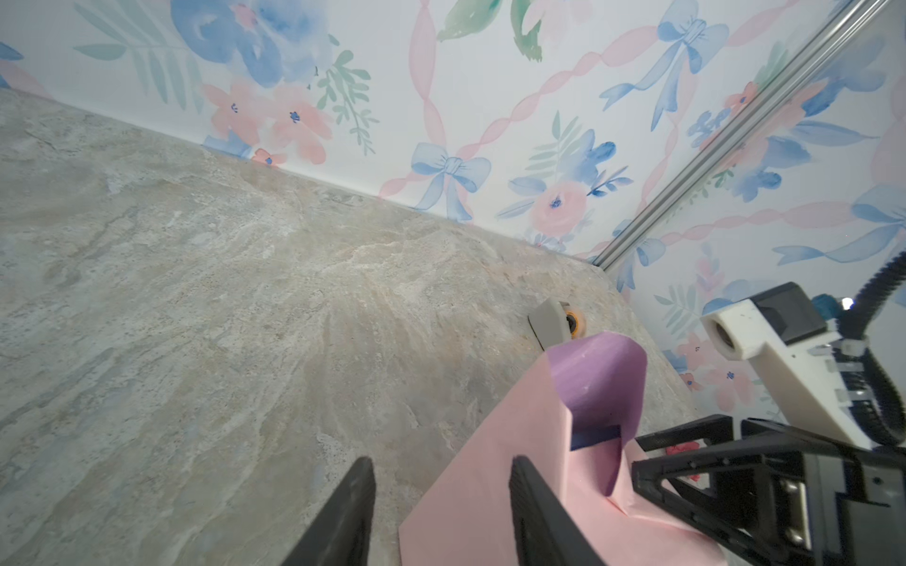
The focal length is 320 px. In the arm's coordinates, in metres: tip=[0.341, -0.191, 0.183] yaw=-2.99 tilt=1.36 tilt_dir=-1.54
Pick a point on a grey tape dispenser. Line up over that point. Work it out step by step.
Grey tape dispenser: pixel (554, 326)
Where the gripper would land: below the image
Gap right in the image: about 0.242 m
Gap up in the image: about 0.265 m
Image right, in the arm's axes = (cos(yaw), sin(yaw)) = (cos(-2.99), sin(-2.99)) = (-0.989, -0.151)
Image up, in the arm's axes = (-sin(yaw), cos(yaw)) = (0.151, -0.989)
Move = gap right * image right + gap up * image up = 0.242 * (-0.989, -0.151) + 0.265 * (0.151, -0.989) = (-0.199, -0.299) m
Target = tip + move = (0.341, -0.191) + (-0.199, -0.299) = (0.142, -0.490) m
Length of the move = sqrt((-0.199)^2 + (-0.299)^2) = 0.359 m
Lined up before moving (within 0.02 m)? 0.359 >= 0.02, so no
